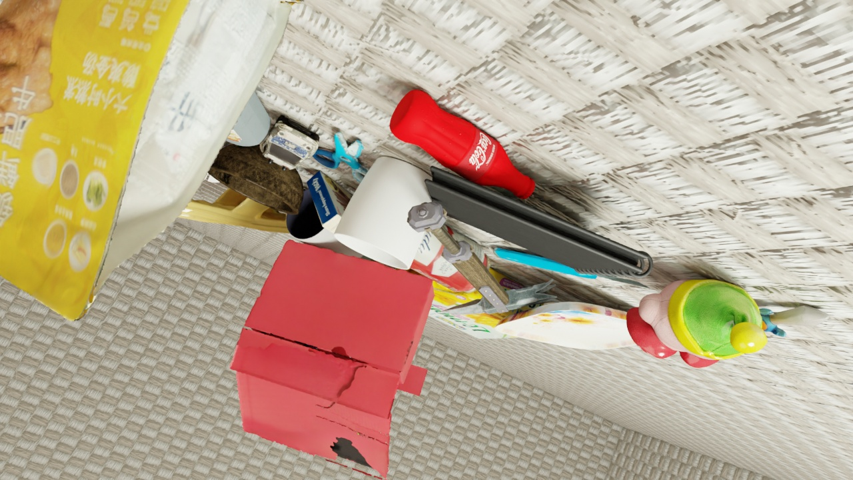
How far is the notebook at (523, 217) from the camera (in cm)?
53.1
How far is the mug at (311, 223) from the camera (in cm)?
86.0
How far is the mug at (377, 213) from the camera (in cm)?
61.9
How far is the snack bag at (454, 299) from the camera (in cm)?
89.9
